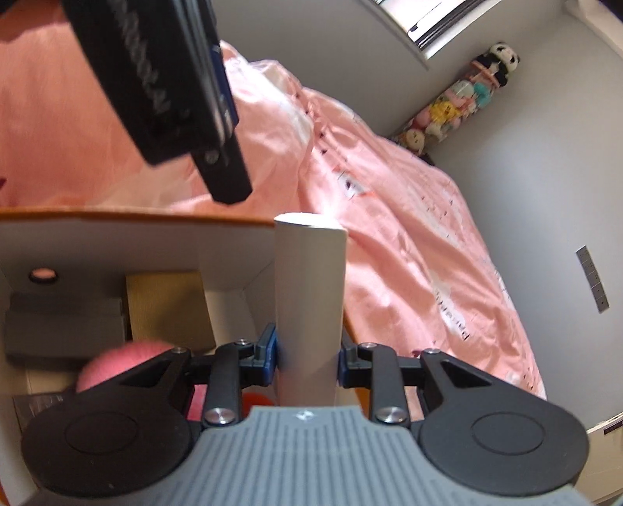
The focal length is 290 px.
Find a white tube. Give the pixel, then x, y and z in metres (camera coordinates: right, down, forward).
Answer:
(310,296), at (0.001, 0.012, 0.101)

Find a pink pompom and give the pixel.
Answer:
(117,362)

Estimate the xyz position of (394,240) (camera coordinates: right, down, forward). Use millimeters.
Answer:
(142, -35, 461)

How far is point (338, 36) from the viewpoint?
3.842 ft

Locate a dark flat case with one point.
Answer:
(62, 327)

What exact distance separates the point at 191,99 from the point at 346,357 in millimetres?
94

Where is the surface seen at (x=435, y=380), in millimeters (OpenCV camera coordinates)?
(35, 33, 70)

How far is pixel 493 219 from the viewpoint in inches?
65.60

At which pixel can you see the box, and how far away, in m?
(136,216), 0.126 m

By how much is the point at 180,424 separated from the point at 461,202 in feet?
4.13

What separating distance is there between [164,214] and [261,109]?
217 mm

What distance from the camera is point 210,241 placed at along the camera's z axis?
6.96 inches

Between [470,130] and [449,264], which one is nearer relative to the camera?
[449,264]

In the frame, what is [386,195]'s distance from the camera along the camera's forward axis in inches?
21.58

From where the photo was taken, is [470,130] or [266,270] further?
[470,130]

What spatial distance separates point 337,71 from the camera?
1.39 m

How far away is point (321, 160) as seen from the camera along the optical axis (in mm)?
490

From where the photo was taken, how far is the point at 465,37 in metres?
1.25

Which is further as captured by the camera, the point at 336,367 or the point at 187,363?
the point at 336,367

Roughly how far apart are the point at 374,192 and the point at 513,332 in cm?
49.2

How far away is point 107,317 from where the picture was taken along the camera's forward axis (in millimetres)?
128
